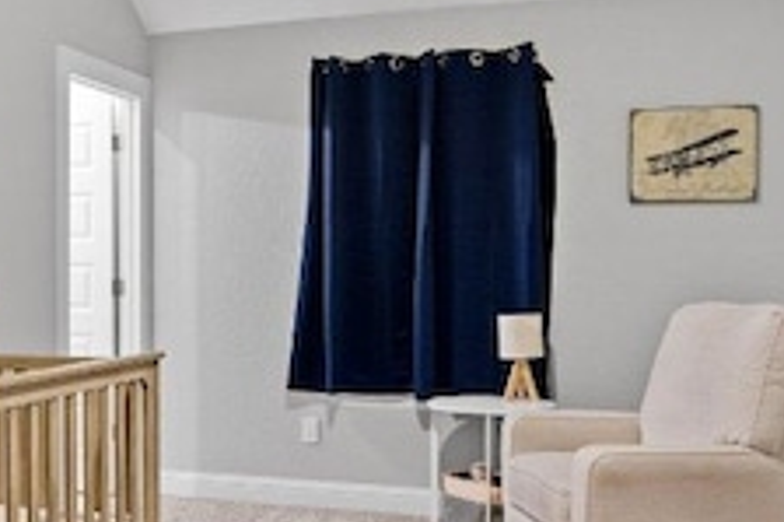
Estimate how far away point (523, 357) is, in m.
4.387
